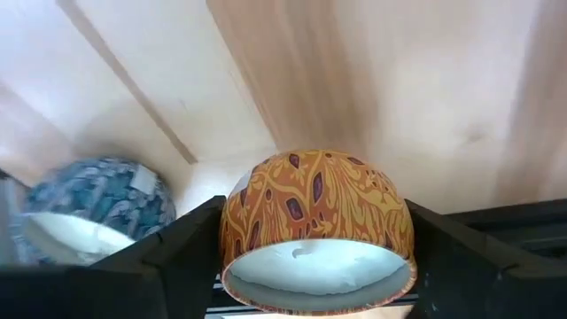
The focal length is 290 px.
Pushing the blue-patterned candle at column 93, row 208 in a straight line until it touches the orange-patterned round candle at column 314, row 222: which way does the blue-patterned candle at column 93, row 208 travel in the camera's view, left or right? Right
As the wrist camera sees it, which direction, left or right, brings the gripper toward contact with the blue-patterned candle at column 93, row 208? Left
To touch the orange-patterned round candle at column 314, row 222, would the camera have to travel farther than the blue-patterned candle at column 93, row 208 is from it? No
